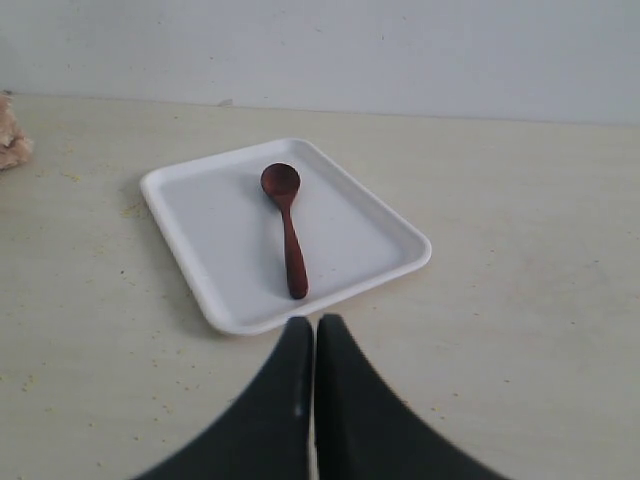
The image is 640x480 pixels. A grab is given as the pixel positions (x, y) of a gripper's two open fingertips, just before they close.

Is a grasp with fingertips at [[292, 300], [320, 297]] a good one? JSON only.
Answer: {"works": false, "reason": "slips"}

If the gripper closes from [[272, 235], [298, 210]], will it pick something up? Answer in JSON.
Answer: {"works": false, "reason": "slips"}

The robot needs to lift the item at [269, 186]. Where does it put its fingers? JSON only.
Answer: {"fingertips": [[271, 227], [303, 226]]}

